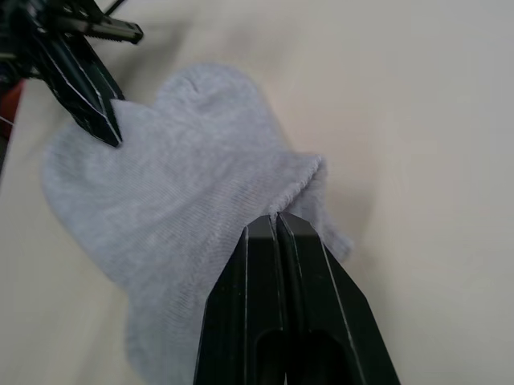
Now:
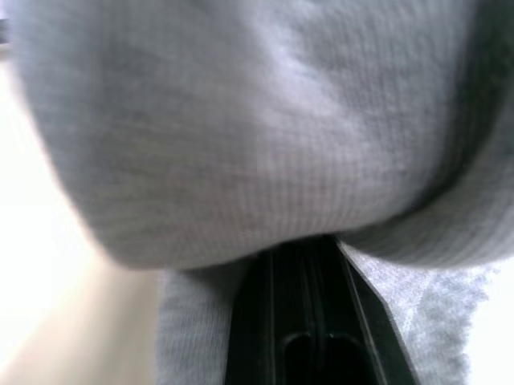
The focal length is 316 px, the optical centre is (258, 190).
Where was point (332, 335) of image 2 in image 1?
moved
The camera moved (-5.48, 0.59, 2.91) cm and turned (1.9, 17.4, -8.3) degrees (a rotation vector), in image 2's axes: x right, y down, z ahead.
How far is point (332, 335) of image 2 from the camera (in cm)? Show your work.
In image 1: it moved, so can't triangulate
Depth ≈ 5.5 cm
